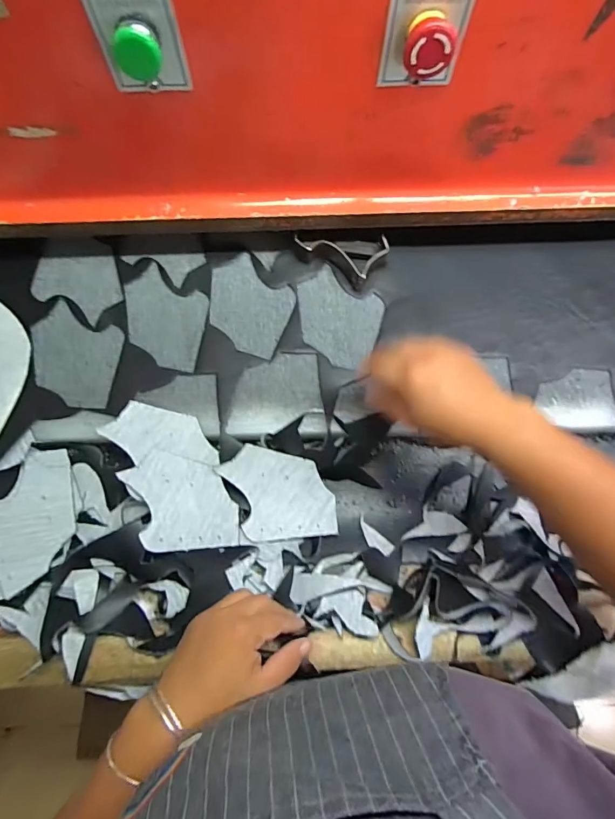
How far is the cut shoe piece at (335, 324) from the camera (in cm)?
51.9
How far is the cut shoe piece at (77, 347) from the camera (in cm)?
50.0
